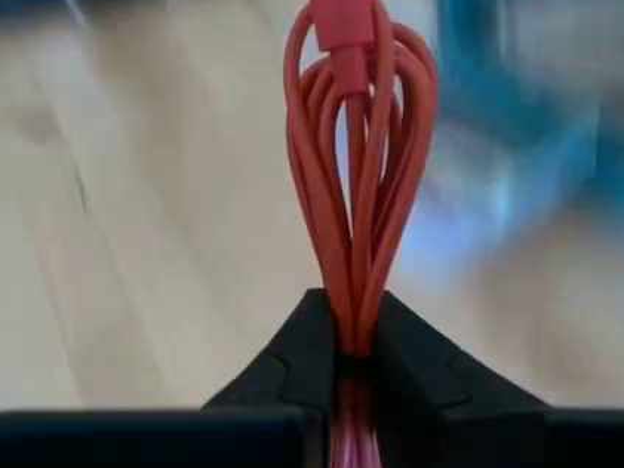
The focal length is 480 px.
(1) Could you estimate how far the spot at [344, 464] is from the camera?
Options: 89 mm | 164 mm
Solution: 89 mm
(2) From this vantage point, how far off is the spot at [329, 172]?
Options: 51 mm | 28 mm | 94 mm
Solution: 94 mm
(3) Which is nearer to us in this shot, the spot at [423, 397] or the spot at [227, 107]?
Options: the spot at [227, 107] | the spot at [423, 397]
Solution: the spot at [423, 397]
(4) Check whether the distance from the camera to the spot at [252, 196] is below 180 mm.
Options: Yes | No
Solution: No
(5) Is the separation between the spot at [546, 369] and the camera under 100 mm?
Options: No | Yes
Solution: No
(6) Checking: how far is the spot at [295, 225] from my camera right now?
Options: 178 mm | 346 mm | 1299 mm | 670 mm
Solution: 346 mm
